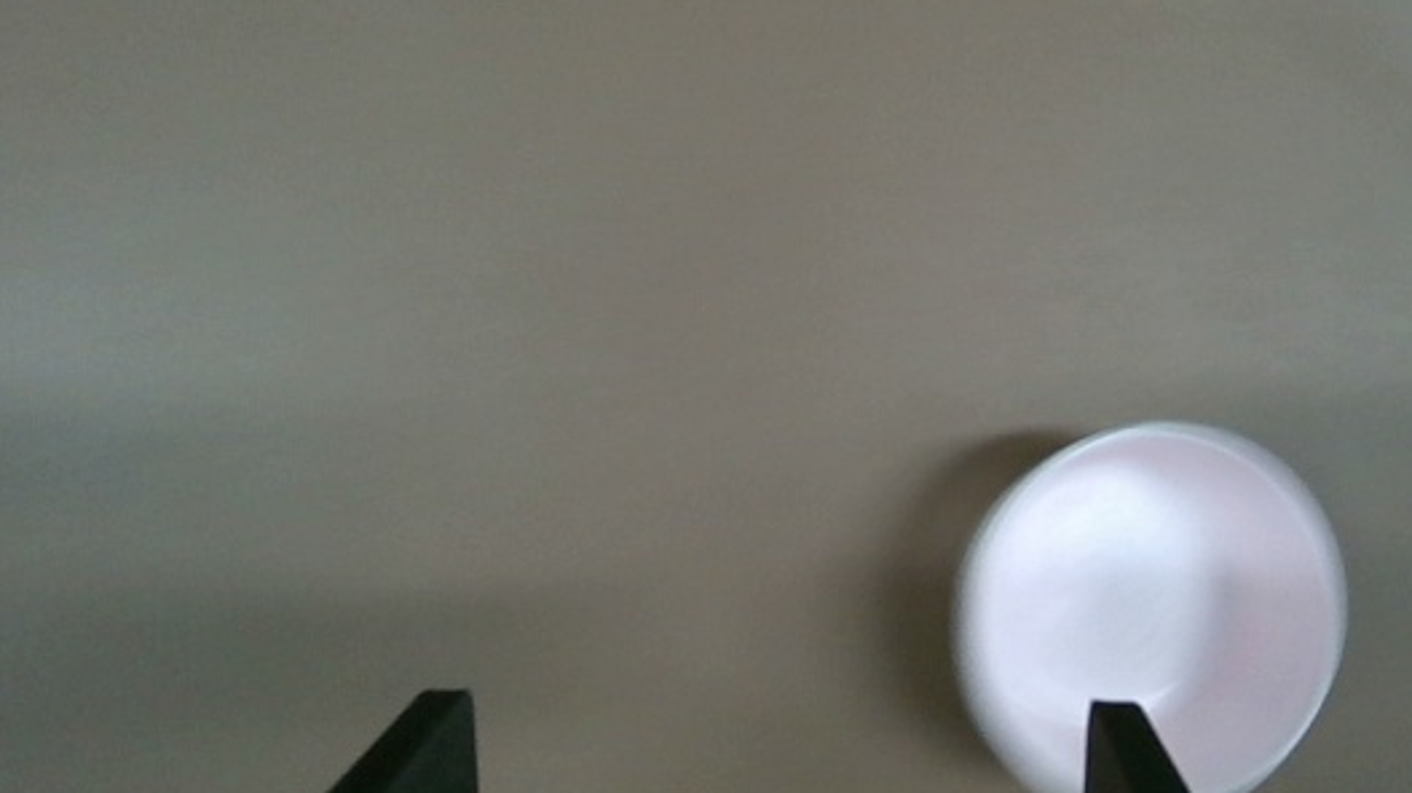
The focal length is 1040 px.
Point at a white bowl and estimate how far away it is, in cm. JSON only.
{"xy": [1156, 569], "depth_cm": 35.5}
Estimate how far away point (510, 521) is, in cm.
34.3
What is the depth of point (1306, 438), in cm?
38.0
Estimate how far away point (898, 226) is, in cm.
36.3
